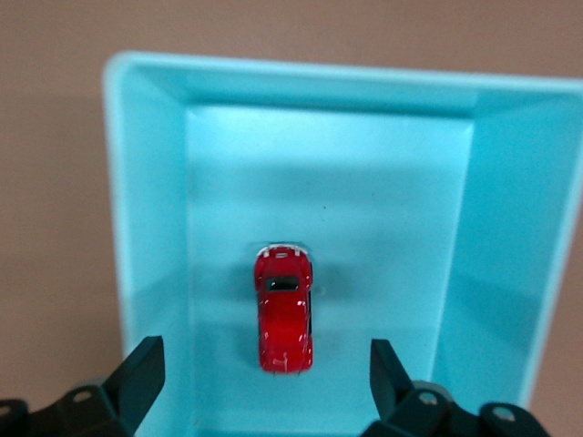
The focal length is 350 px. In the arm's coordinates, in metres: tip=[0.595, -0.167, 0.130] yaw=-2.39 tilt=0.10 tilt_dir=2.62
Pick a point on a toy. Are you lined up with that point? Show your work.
Toy: at (283, 309)
Spot straight below the gripper: (273, 276)
Offset right in the image ≈ 0.006 m
Offset up in the image ≈ -0.024 m
Image right, in the arm's axes = (cos(yaw), sin(yaw)) = (cos(-2.39), sin(-2.39)) = (-0.731, -0.683)
Image up, in the arm's axes = (-sin(yaw), cos(yaw)) = (0.683, -0.731)
Move = offset right × image right + offset up × image up = 0.006 × (-0.731, -0.683) + (-0.024) × (0.683, -0.731) = (-0.021, 0.013) m
Goal = tip + move = (0.595, -0.167) + (-0.021, 0.013) = (0.574, -0.154) m
Distance to move = √((-0.021)² + 0.013²) = 0.025 m
Lined up (within 0.02 m)? 0.025 ≥ 0.02, so no
